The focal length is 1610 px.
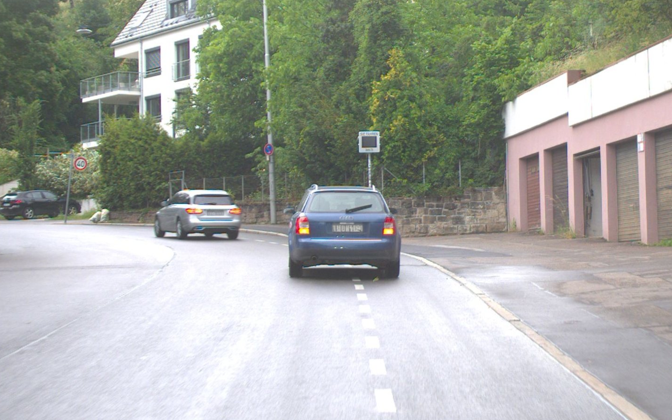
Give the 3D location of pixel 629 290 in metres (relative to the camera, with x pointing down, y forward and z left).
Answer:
(1.01, 20.24, -3.71)

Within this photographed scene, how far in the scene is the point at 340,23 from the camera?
54342 mm

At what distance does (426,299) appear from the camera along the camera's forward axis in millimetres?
19806

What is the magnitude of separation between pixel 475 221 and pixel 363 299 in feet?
94.6

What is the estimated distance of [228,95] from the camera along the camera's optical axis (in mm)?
66758

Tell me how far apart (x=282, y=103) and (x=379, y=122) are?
653 inches

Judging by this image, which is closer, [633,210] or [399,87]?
[633,210]

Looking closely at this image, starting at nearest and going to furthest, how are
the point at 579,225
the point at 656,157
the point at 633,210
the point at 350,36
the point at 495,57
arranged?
the point at 656,157
the point at 633,210
the point at 579,225
the point at 495,57
the point at 350,36

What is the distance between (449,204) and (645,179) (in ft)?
41.0

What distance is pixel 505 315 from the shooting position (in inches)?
693

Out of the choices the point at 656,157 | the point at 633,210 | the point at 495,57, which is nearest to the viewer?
the point at 656,157

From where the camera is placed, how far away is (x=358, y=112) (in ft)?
167

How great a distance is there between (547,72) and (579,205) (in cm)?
672

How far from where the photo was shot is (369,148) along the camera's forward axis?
50624 millimetres

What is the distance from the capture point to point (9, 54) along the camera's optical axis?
44194 mm

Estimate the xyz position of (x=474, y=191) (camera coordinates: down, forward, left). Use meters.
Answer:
(-0.56, 48.39, -4.19)

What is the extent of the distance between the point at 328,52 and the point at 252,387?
44.3m

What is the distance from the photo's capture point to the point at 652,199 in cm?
3514

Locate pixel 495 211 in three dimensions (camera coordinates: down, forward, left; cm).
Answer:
(3, 4820, -478)

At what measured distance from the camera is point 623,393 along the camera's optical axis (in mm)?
11099

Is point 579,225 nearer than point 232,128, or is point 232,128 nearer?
point 579,225

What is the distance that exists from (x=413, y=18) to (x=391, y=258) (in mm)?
27547
